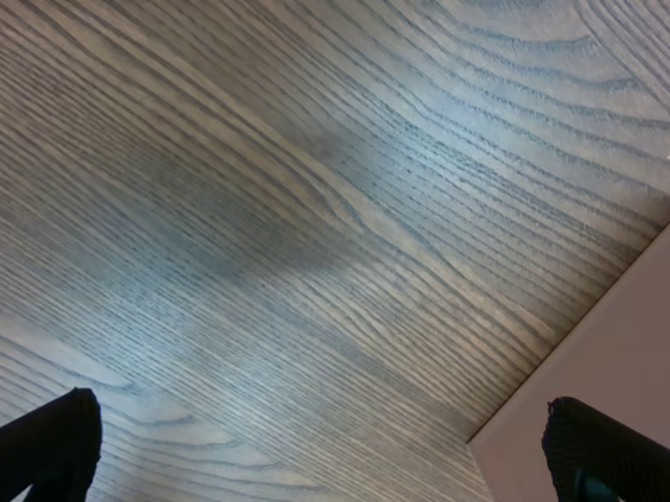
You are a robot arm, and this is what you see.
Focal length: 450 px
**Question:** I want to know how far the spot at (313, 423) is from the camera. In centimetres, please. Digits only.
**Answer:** 26.9

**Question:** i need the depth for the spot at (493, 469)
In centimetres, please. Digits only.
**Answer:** 25.1

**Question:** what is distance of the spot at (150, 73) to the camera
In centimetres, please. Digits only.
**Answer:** 20.3

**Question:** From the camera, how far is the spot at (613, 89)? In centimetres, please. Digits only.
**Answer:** 21.9

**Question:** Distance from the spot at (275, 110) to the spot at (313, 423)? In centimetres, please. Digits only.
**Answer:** 17.8

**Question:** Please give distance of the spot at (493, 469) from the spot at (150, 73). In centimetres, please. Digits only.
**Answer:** 26.9

